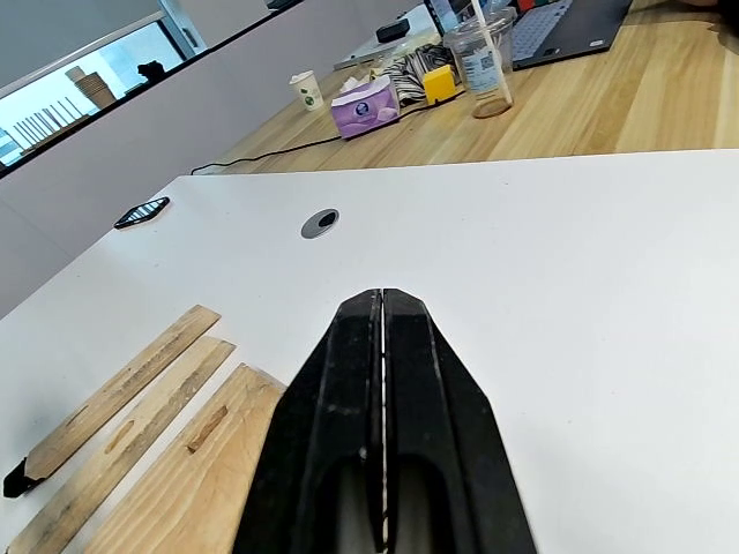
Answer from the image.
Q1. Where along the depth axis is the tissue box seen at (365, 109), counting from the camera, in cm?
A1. Approximately 65.4 centimetres

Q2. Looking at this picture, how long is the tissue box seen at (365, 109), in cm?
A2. Approximately 12.3 centimetres

